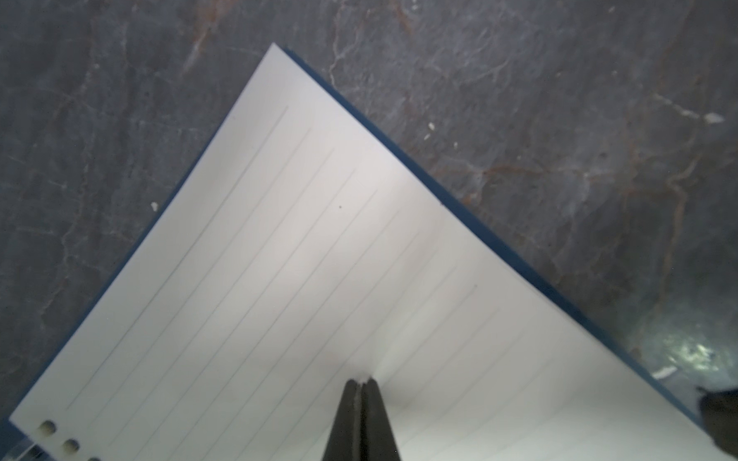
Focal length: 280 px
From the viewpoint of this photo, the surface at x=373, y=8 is 0.090 meters away.
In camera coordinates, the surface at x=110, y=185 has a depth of 0.092 meters.
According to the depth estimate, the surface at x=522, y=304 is 0.095 meters from the camera.
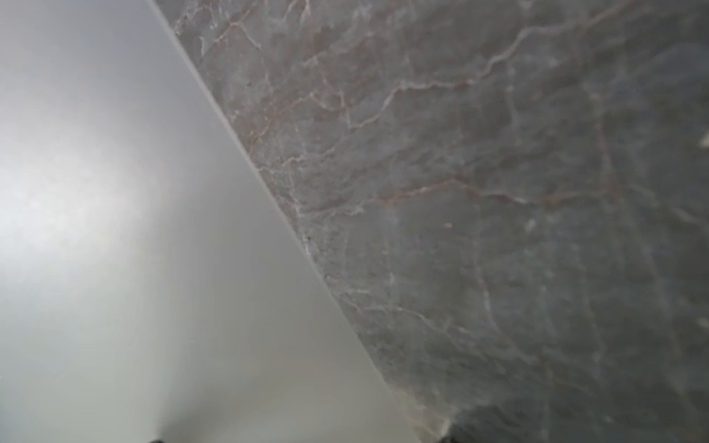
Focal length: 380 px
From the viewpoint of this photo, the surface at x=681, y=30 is 0.070 meters away.
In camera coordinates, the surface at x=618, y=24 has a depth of 0.074 meters.
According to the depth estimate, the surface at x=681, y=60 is 0.070 meters from the camera.
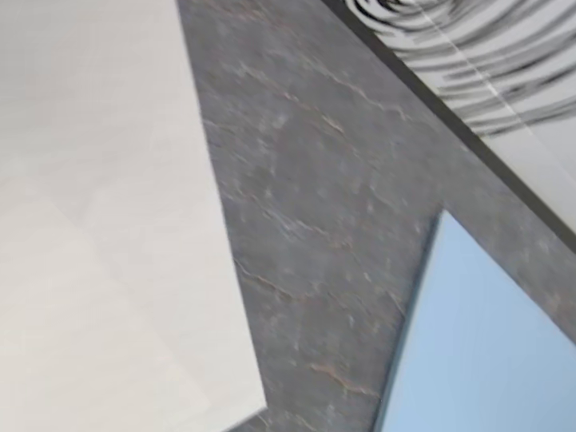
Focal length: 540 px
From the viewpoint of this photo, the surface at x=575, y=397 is 0.482 meters away.
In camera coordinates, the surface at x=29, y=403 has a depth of 0.181 meters.
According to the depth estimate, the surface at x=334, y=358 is 0.309 meters from the camera.
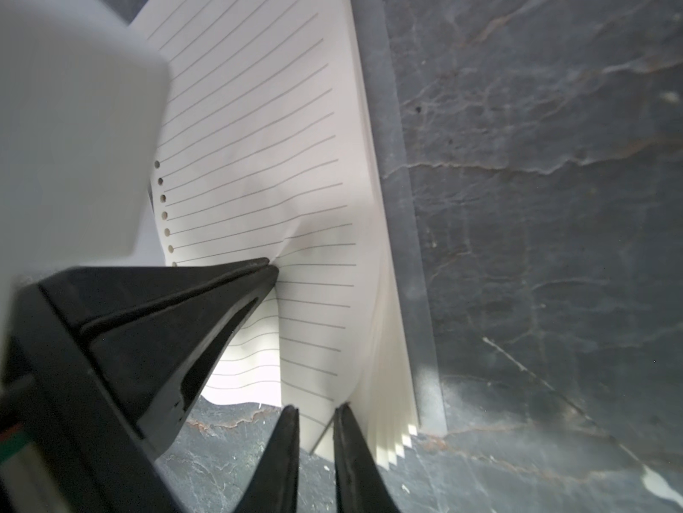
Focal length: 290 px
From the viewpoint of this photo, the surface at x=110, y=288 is 0.078 meters away.
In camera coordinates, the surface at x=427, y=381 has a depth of 0.117 meters.
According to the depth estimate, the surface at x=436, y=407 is 0.118 meters from the camera.
